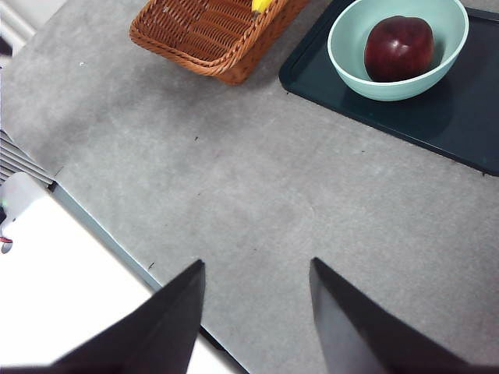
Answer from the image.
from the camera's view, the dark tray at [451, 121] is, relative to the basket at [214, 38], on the right.
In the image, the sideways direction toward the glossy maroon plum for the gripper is right.
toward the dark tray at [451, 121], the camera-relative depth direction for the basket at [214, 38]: closer
